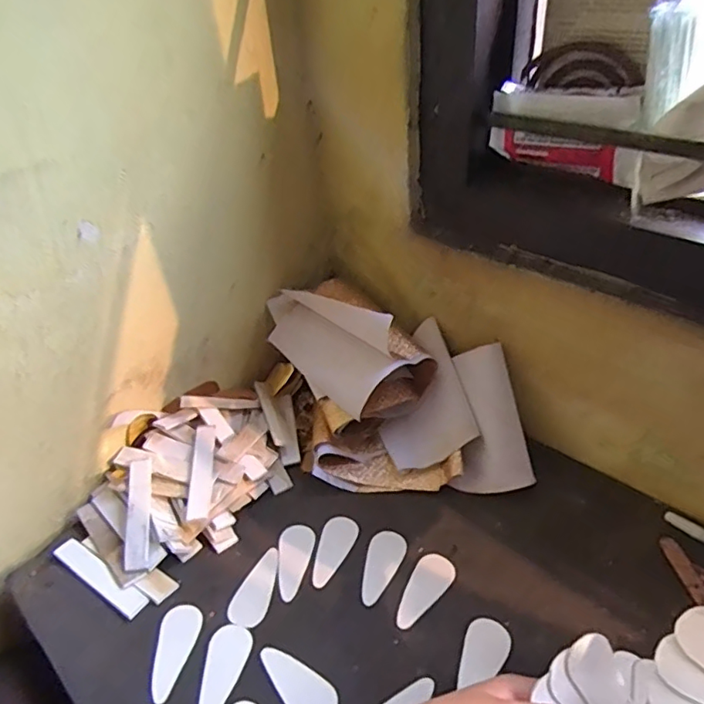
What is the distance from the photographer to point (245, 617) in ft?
1.467

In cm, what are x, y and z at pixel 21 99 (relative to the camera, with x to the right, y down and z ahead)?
(-22.9, -17.5, 37.8)

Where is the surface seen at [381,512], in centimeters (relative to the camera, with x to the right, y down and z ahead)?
(2.8, 15.2, 51.8)

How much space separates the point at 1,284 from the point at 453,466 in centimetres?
41.4

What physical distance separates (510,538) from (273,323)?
34.5 cm

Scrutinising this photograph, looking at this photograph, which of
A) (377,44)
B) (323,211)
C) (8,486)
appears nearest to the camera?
(8,486)

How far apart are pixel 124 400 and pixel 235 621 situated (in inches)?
9.19

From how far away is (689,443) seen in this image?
465mm

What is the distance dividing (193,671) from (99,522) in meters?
0.176

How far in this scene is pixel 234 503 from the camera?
0.521 m

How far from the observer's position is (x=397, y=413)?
57.4cm

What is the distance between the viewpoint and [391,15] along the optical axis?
1.746 ft

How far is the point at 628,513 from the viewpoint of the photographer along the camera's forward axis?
0.496 meters

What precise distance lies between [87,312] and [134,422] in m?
0.132

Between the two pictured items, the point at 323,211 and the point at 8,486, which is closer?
the point at 8,486

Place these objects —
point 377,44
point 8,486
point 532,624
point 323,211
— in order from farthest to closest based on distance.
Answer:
point 323,211, point 377,44, point 8,486, point 532,624

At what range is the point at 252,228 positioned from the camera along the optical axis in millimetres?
578

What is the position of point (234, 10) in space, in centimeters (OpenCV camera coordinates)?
(-10.4, -30.1, 48.1)

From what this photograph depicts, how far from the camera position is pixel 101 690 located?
40.7cm

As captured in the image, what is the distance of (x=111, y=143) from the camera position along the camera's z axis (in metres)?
0.442

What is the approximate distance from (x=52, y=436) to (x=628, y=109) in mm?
555

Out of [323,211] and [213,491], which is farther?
[323,211]

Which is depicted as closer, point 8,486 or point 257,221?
point 8,486
